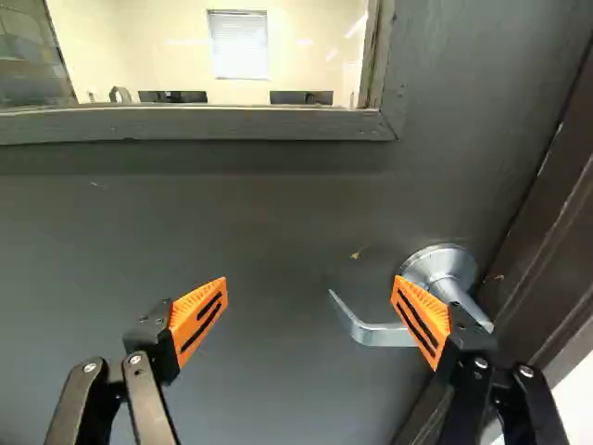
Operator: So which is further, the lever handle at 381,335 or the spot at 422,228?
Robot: The spot at 422,228
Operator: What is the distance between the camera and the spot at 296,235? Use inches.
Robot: Around 8.6 inches
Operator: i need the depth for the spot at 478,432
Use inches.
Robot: Around 3.1 inches
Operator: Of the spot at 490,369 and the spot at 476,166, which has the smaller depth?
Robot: The spot at 490,369
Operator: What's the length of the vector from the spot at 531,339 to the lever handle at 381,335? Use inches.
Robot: Around 6.1 inches
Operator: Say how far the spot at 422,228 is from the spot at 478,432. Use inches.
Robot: Around 6.8 inches
